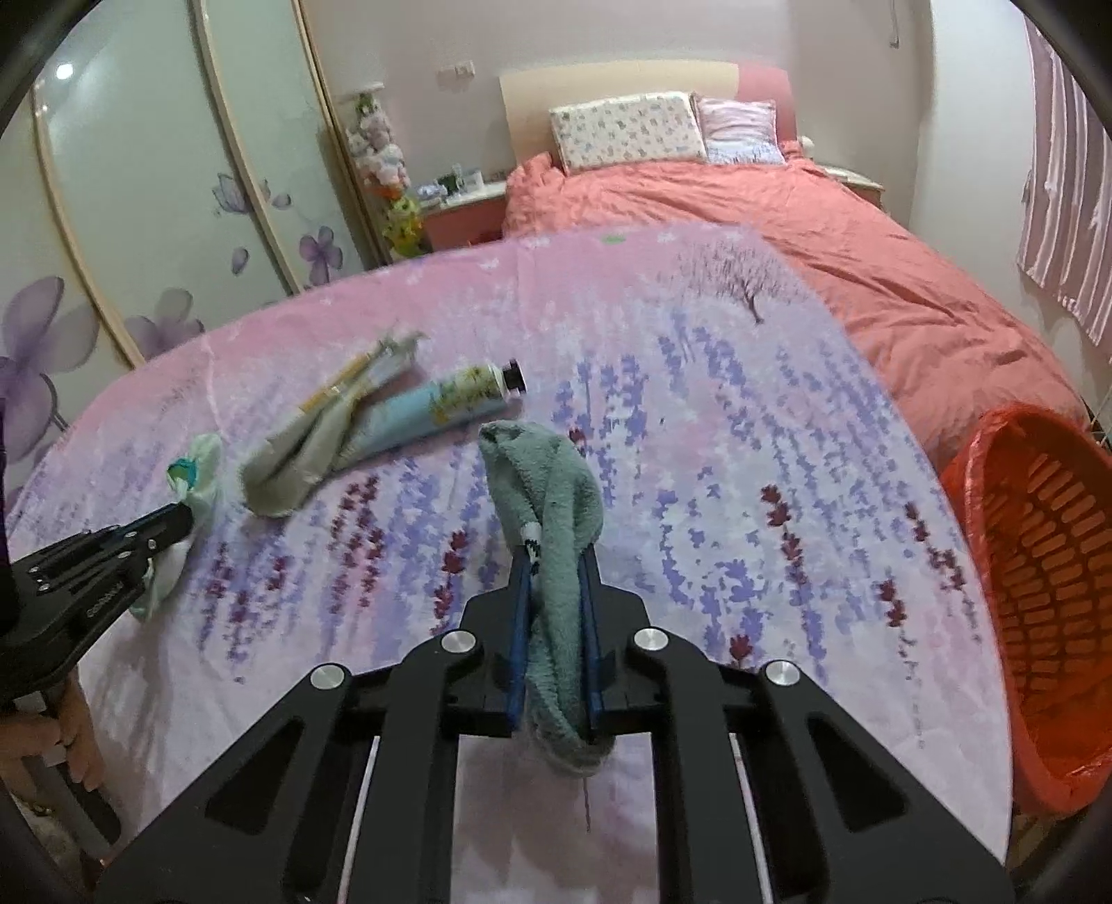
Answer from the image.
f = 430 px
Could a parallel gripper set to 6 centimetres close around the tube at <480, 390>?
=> Yes
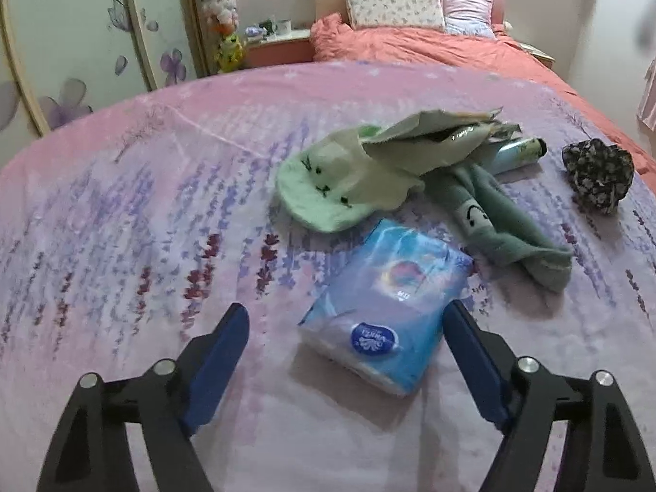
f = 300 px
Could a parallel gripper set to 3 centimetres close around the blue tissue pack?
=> No
